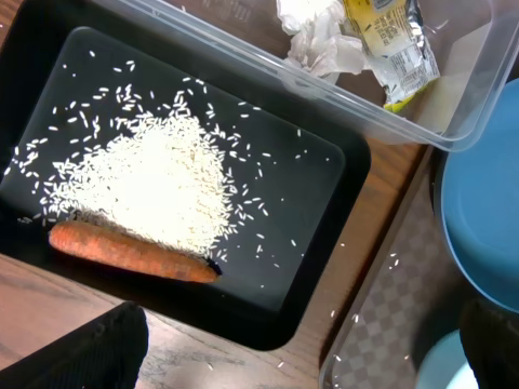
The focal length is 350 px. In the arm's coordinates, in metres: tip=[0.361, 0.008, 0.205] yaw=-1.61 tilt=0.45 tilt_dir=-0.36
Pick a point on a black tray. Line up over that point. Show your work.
Black tray: at (249, 312)
Where the gripper would land: (262, 227)
Offset right in the picture ≈ -0.011 m
Offset up in the picture ≈ -0.074 m
Picture right, in the arm's axes = (cos(yaw), sin(yaw)) = (cos(-1.61), sin(-1.61)) = (-0.039, -0.999)
Picture up, in the arm's axes = (-sin(yaw), cos(yaw)) = (0.999, -0.039)
Move = offset right × picture right + offset up × picture up = -0.011 × (-0.039, -0.999) + (-0.074) × (0.999, -0.039) = (-0.073, 0.014) m
Target = tip + move = (0.361, 0.008) + (-0.073, 0.014) = (0.288, 0.022) m
Distance to move = √((-0.073)² + 0.014²) = 0.074 m
Lined up before the move (within 0.02 m)? 0.074 ≥ 0.02, so no
